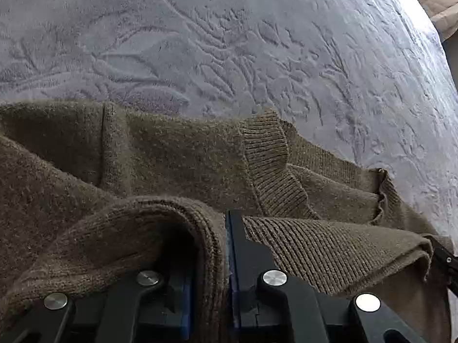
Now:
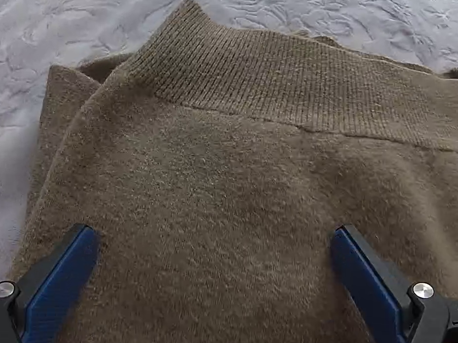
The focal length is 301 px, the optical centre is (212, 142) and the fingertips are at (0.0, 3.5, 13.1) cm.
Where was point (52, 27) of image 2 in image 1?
out of view
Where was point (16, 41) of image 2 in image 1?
out of view
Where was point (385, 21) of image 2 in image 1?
[337, 103]
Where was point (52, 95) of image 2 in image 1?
out of view
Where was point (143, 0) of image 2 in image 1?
out of view
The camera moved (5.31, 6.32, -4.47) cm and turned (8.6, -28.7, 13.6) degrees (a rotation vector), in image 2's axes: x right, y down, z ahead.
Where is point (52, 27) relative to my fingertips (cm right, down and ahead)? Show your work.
Same point in image 1: out of view, so can't triangulate
Estimated depth ≈ 20.9 cm
Right of the camera ≈ -13.1 cm
Down from the camera ≈ -9.4 cm
Offset = (right, down, depth) − fingertips = (-13.1, -9.4, 20.9) − (0.0, 3.5, 13.1) = (-13.1, -12.9, 7.8) cm
Between the fingers? no
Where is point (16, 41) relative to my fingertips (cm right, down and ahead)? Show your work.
Same point in image 1: out of view, so can't triangulate
Estimated depth ≈ 20.1 cm
Right of the camera ≈ -16.3 cm
Down from the camera ≈ -8.4 cm
Offset = (right, down, depth) − fingertips = (-16.3, -8.4, 20.1) − (0.0, 3.5, 13.1) = (-16.3, -11.9, 7.0) cm
Between the fingers? no
